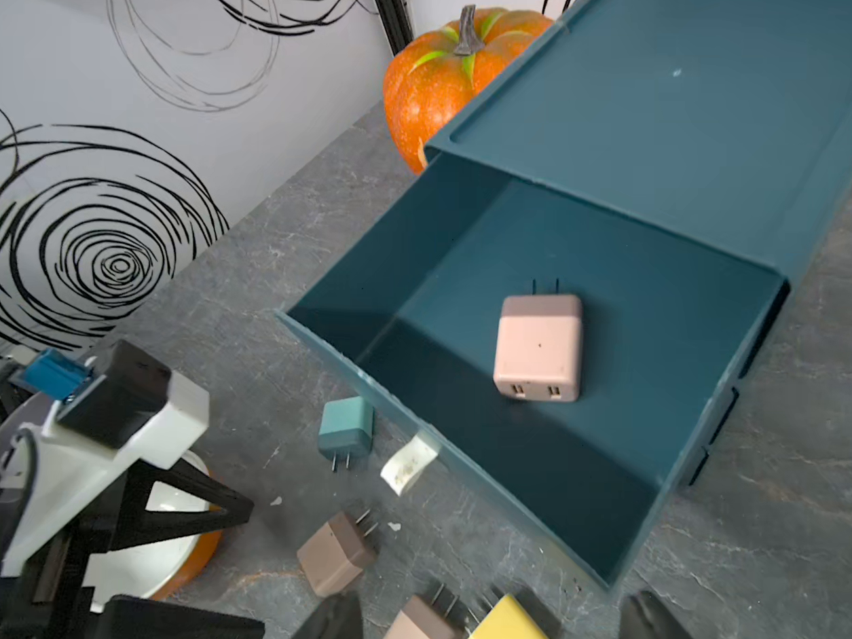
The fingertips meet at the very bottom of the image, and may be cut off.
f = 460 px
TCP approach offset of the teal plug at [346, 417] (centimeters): 28
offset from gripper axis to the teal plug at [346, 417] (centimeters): left 13, then down 14
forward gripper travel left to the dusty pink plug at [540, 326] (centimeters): 14
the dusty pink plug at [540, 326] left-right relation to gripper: right
